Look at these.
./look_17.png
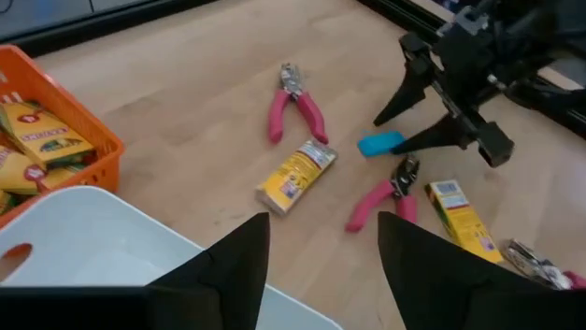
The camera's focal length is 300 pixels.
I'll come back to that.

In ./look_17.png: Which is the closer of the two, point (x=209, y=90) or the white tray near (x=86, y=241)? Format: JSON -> {"estimate": "white tray near (x=86, y=241)"}
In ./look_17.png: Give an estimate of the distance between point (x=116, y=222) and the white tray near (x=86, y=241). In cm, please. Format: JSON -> {"estimate_cm": 4.3}
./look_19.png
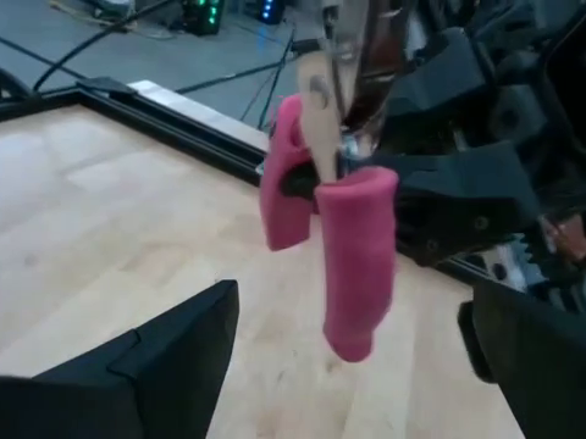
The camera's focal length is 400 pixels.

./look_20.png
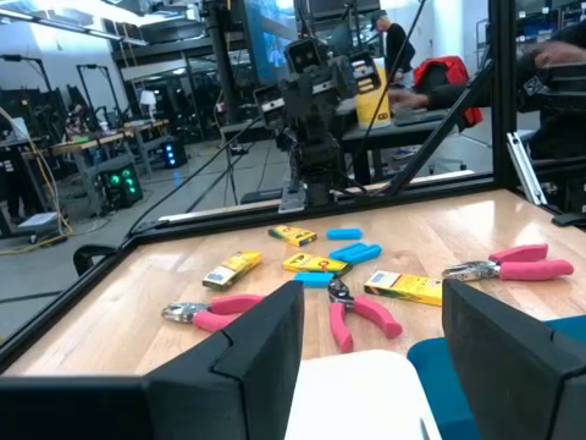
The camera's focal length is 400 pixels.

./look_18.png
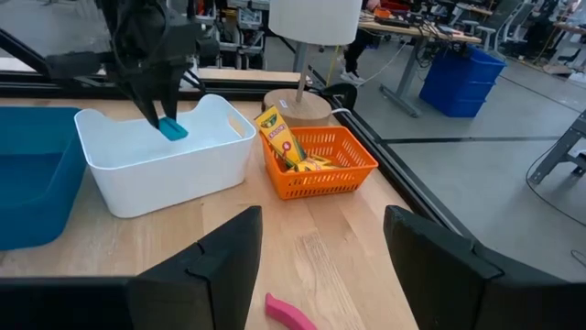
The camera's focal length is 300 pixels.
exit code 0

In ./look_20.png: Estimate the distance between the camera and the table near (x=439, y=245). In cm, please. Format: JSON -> {"estimate_cm": 54.7}
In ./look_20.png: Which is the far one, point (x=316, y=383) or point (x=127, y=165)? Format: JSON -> {"estimate": "point (x=127, y=165)"}
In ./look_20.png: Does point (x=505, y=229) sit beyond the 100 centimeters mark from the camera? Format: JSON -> {"estimate": false}
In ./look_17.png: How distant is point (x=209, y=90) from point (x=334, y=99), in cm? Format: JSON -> {"estimate_cm": 15.7}
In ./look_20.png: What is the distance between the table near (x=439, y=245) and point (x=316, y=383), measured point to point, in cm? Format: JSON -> {"estimate_cm": 36.4}
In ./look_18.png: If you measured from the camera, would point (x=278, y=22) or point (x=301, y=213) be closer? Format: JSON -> {"estimate": "point (x=301, y=213)"}
